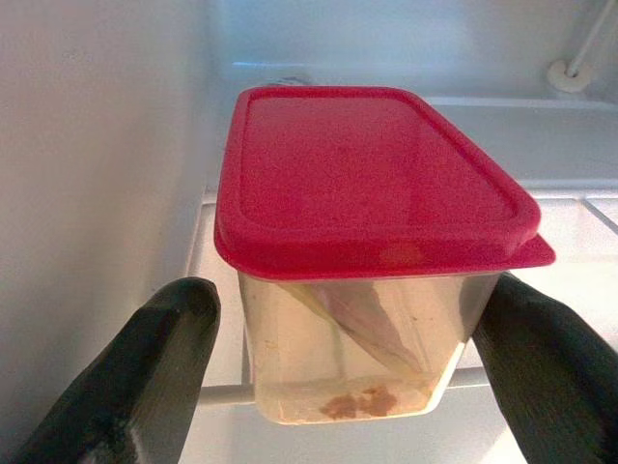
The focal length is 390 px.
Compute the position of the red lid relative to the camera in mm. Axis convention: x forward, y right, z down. (89, 8, -12)
